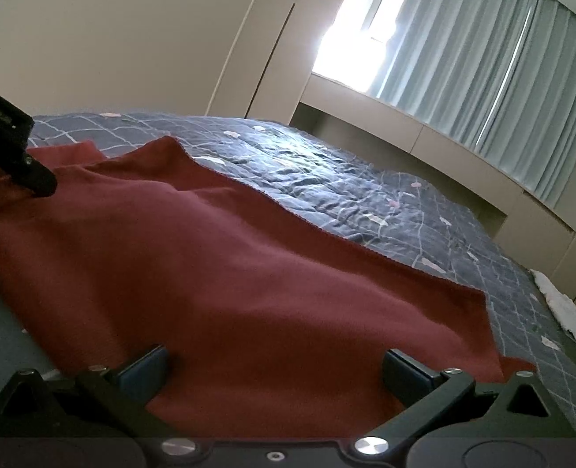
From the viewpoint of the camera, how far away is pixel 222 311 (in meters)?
0.162

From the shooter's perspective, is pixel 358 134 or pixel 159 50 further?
pixel 358 134

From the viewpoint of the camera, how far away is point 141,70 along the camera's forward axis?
1.349 meters

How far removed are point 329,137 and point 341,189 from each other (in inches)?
64.78

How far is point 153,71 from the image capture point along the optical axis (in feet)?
4.658

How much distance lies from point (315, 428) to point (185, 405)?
54 millimetres

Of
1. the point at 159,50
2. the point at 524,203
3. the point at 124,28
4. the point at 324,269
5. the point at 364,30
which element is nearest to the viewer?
the point at 324,269

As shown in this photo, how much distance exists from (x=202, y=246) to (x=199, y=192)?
10.3 centimetres

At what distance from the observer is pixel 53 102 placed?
1.000 m

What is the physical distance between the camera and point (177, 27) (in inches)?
54.29

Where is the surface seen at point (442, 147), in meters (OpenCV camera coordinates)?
(0.849, -0.494, 1.651)

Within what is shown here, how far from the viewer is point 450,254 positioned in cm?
54.5

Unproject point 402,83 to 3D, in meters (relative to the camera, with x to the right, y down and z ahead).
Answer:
(0.784, -1.056, 2.026)

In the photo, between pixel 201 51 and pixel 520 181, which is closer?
pixel 201 51

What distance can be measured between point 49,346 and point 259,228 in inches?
8.09

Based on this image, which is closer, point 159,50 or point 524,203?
point 159,50

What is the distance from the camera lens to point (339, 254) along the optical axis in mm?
300

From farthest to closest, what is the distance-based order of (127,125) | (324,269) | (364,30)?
1. (364,30)
2. (127,125)
3. (324,269)

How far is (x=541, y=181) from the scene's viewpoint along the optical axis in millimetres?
1810

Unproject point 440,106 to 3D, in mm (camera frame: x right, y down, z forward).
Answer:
(1035, -897, 1973)

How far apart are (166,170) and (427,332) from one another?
0.917ft

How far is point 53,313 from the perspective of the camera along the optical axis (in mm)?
126

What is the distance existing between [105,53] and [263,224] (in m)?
1.349
